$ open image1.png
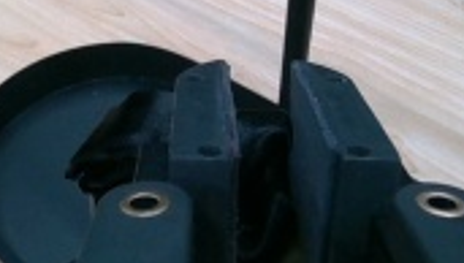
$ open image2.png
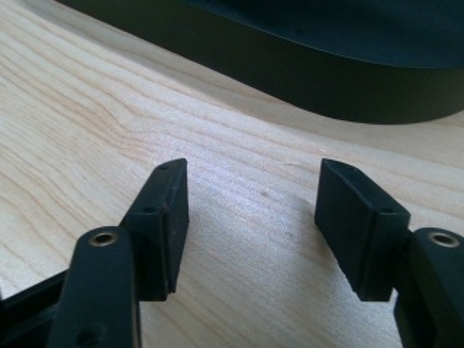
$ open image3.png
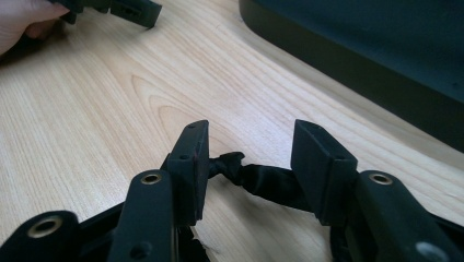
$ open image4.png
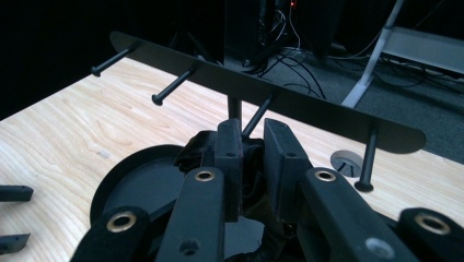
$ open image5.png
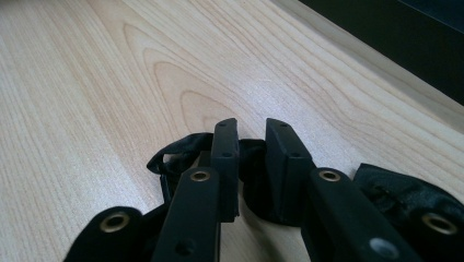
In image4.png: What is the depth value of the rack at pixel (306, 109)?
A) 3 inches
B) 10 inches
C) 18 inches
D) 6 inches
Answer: D) 6 inches
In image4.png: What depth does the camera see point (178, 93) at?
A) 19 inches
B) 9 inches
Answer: A) 19 inches
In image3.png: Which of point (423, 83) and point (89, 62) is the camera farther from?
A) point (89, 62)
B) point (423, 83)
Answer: A) point (89, 62)
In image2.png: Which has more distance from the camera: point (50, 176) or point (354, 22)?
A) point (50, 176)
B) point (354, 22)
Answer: B) point (354, 22)
